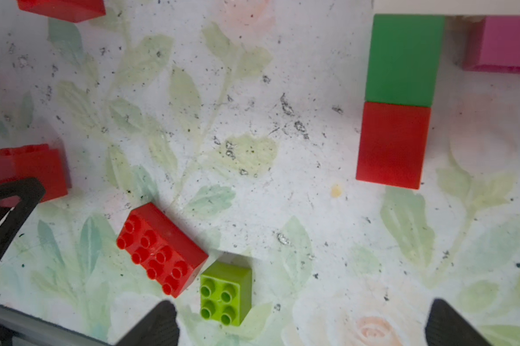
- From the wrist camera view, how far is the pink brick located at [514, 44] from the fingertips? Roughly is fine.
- 13 centimeters.
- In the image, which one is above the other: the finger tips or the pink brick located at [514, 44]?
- The pink brick located at [514, 44].
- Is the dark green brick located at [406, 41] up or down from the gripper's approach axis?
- Up.
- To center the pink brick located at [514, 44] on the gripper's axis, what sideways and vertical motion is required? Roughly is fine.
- Right 9 centimeters, then up 7 centimeters.
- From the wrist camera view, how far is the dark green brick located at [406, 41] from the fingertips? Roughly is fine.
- 12 centimeters.
